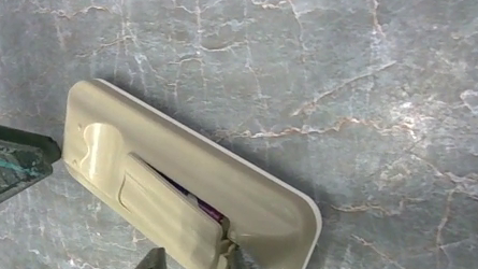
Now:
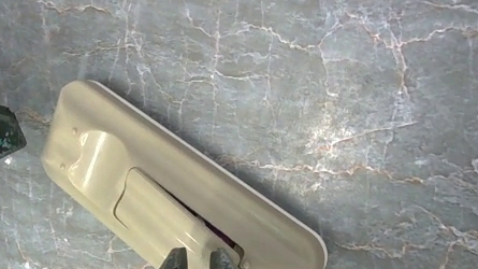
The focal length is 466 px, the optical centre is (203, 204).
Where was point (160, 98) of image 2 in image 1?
[158, 83]
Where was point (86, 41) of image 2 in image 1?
[92, 41]
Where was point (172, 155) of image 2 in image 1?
[163, 135]
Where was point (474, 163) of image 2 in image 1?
[462, 96]
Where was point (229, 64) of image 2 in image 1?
[211, 36]
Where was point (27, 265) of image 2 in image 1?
[71, 262]
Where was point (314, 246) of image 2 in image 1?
[307, 213]
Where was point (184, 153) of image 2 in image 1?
[174, 132]
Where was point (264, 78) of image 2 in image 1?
[244, 44]
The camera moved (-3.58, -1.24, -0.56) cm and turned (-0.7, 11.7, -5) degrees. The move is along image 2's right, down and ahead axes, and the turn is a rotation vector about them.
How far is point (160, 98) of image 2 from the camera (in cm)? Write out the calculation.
Match in image 1: (158, 83)
Lens distortion: small
Without the rotation = (158, 83) rotated by (0.7, -11.7, 5) degrees = (70, 64)
Shift in x = 70 - 160 = -90 px
Pixels from centre = 70 - 203 = -133 px
Depth = (focal length * move right - pixels from centre * move ahead) / shift = (466 * (-3.58) - (-133) * (-0.56)) / (-90) = (-1668.28 - 74.48) / (-90) = -1742.76 / (-90) = 19.4 cm
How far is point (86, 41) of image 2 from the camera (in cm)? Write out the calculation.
Match in image 1: (92, 41)
Lens distortion: small
Without the rotation = (92, 41) rotated by (0.7, -11.7, 5) degrees = (1, 9)
Shift in x = 1 - 86 = -85 px
Pixels from centre = 1 - 203 = -202 px
Depth = (focal length * move right - pixels from centre * move ahead) / shift = (466 * (-3.58) - (-202) * (-0.56)) / (-85) = (-1668.28 - 113.12) / (-85) = -1781.4 / (-85) = 21.0 cm
